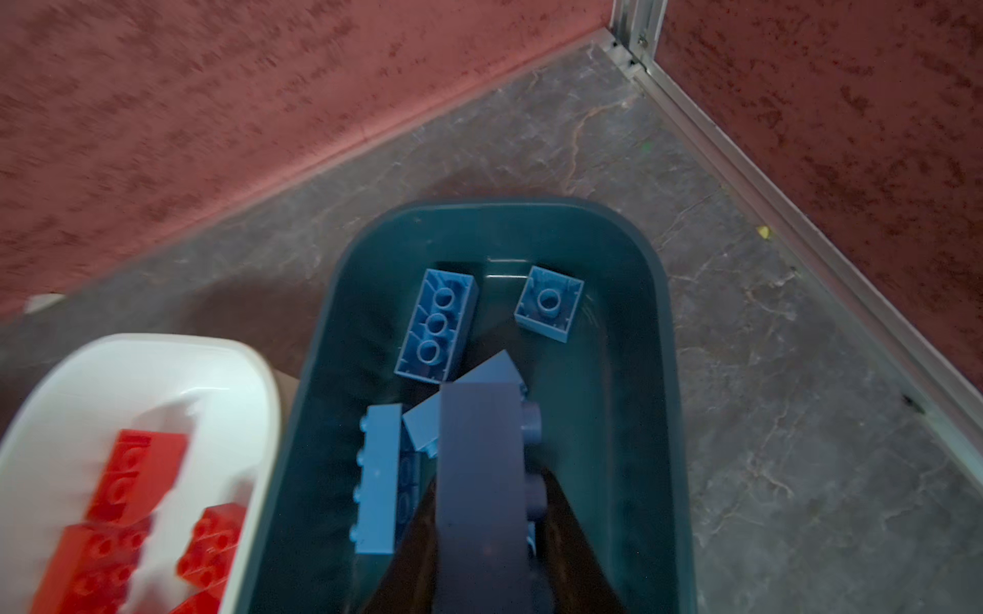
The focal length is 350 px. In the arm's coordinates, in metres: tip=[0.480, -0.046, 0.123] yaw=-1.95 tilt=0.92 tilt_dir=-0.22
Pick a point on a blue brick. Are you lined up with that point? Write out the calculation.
Blue brick: pixel (479, 467)
Going straight down, the gripper lands at: (481, 495)
Error right in the picture ≈ 0.004 m
Error up in the picture ≈ 0.007 m
Picture right, in the arm's axes = (cos(yaw), sin(yaw)) = (cos(-1.95), sin(-1.95)) = (-0.370, -0.929)
Picture up, in the arm's axes = (-sin(yaw), cos(yaw)) = (0.929, -0.370)
Move = error right × picture right + error up × picture up = 0.004 × (-0.370, -0.929) + 0.007 × (0.929, -0.370) = (0.005, -0.006) m
Goal = tip + move = (0.480, -0.046) + (0.005, -0.006) = (0.485, -0.052) m
Distance to move = √(0.005² + (-0.006)²) = 0.008 m
Lined up (within 0.02 m)? 0.008 < 0.02, so yes
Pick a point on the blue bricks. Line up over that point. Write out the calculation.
Blue bricks: pixel (435, 324)
Going straight down, the gripper lands at: (481, 495)
Error right in the picture ≈ -0.046 m
Error up in the picture ≈ 0.082 m
Picture right, in the arm's axes = (cos(yaw), sin(yaw)) = (cos(-1.95), sin(-1.95)) = (-0.370, -0.929)
Picture up, in the arm's axes = (-sin(yaw), cos(yaw)) = (0.929, -0.370)
Move = error right × picture right + error up × picture up = -0.046 × (-0.370, -0.929) + 0.082 × (0.929, -0.370) = (0.093, 0.012) m
Goal = tip + move = (0.480, -0.046) + (0.093, 0.012) = (0.573, -0.034) m
Distance to move = √(0.093² + 0.012²) = 0.094 m
Already lined up (within 0.02 m)? 0.094 ≥ 0.02, so no
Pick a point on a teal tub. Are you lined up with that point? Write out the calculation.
Teal tub: pixel (659, 319)
Going straight down, the gripper lands at: (481, 495)
Error right in the picture ≈ 0.068 m
Error up in the picture ≈ 0.058 m
Picture right, in the arm's axes = (cos(yaw), sin(yaw)) = (cos(-1.95), sin(-1.95)) = (-0.370, -0.929)
Picture up, in the arm's axes = (-sin(yaw), cos(yaw)) = (0.929, -0.370)
Move = error right × picture right + error up × picture up = 0.068 × (-0.370, -0.929) + 0.058 × (0.929, -0.370) = (0.029, -0.085) m
Goal = tip + move = (0.480, -0.046) + (0.029, -0.085) = (0.509, -0.131) m
Distance to move = √(0.029² + (-0.085)²) = 0.090 m
Lined up (within 0.02 m)? 0.090 ≥ 0.02, so no
